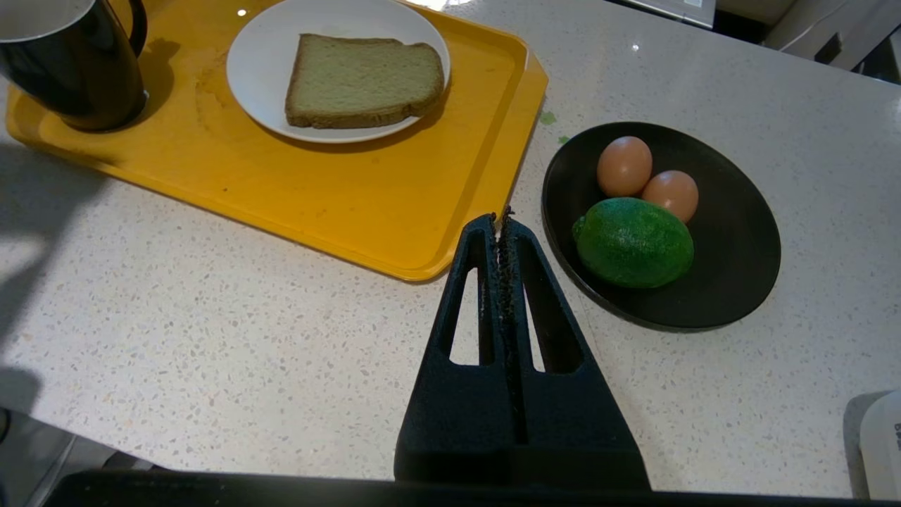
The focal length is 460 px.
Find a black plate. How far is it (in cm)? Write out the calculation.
Position in the image: (727, 282)
Opposite edges: (547, 171), (773, 284)
Size in pixels = √((773 - 547)² + (284 - 171)²) = 253 px
True size ≈ 19.9 cm
Depth = focal length × true size / size in pixels = 460 × 19.9 / 253 = 36.2 cm
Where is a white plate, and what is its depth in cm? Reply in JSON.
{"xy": [276, 50], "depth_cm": 42.7}
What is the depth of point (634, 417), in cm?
31.6
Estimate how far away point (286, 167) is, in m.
0.381
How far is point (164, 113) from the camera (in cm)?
39.5
